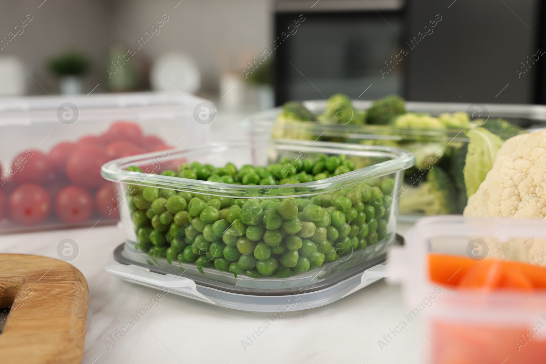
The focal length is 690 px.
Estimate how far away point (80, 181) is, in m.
0.495
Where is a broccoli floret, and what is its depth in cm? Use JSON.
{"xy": [430, 195], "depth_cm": 47.1}
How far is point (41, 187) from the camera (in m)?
0.491
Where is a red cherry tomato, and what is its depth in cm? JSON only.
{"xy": [87, 166], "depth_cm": 49.4}
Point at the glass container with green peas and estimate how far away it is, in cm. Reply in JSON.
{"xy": [264, 216], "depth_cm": 33.4}
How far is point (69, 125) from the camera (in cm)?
51.6
